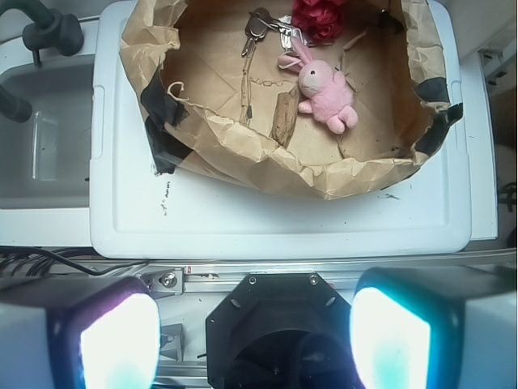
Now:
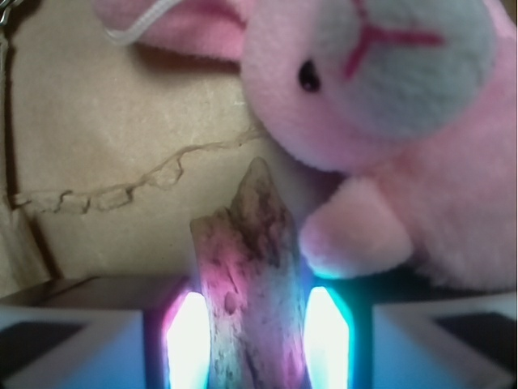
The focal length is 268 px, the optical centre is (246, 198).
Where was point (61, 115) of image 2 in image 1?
[262, 64]
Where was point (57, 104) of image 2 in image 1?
[262, 62]
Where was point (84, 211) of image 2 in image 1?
[260, 84]
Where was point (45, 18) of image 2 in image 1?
[265, 44]
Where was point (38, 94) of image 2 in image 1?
[259, 58]
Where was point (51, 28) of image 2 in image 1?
[265, 46]
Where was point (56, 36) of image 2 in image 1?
[266, 49]
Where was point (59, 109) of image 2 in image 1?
[262, 63]
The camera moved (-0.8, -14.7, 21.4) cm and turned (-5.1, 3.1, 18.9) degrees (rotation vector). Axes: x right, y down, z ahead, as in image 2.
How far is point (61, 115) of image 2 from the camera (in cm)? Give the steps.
In image 1: (262, 64)
Lens distortion: too large to triangulate
Depth by eye ≈ 5.7 cm
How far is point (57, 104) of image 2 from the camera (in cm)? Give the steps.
In image 1: (262, 62)
Lens distortion: too large to triangulate
Depth by eye ≈ 5.7 cm
